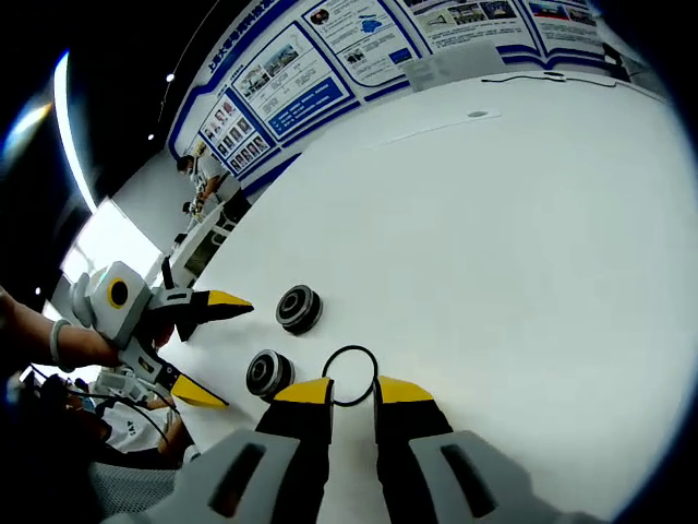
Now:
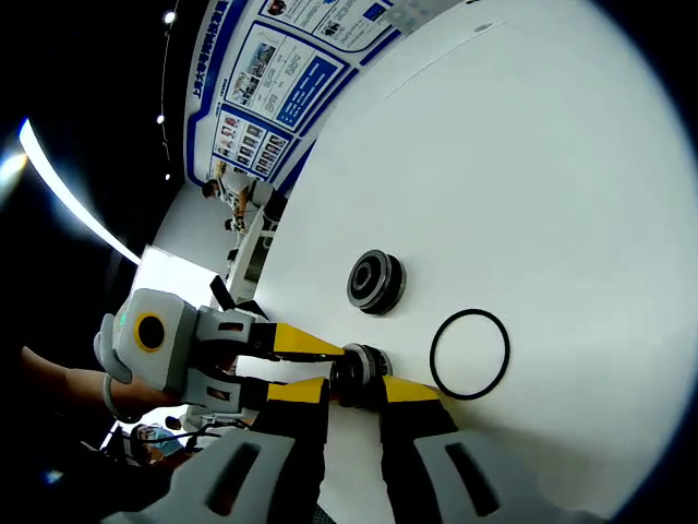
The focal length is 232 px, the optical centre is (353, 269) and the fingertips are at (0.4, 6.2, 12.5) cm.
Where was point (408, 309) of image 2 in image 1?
[317, 335]
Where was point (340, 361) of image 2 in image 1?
[257, 363]
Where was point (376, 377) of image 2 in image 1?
[280, 382]
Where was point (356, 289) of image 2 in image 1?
[283, 310]
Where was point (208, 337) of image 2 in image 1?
[159, 306]
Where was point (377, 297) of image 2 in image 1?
[297, 320]
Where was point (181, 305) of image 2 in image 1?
[143, 283]
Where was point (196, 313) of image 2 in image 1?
[150, 293]
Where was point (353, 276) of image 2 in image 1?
[284, 300]
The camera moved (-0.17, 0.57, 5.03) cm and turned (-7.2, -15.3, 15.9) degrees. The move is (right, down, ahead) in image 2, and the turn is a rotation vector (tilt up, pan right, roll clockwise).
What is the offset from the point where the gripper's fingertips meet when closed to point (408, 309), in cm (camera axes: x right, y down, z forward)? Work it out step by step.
Match in image 1: (317, 335)
Lens distortion: too large to triangulate
Depth ≈ 13.8 cm
Right of the camera = (x − centre x) × depth / focal length = (408 − 353) × 13.8 / 232 = 3.3 cm
Down from the camera = (y − centre y) × depth / focal length = (309 − 269) × 13.8 / 232 = 2.4 cm
From the fingertips = (right, down, depth) − fingertips = (3.3, 2.4, 13.8) − (0.4, 6.2, 12.5) = (2.9, -3.8, 1.3) cm
Between the fingers? no
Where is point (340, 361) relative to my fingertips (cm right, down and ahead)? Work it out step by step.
Match in image 1: (257, 363)
Lens distortion: too large to triangulate
Depth ≈ 13.6 cm
Right of the camera ≈ -0.8 cm
Down from the camera ≈ 5.7 cm
From the fingertips = (right, down, depth) − fingertips = (-0.8, 5.7, 13.6) − (0.4, 6.2, 12.5) = (-1.2, -0.5, 1.1) cm
Between the fingers? maybe
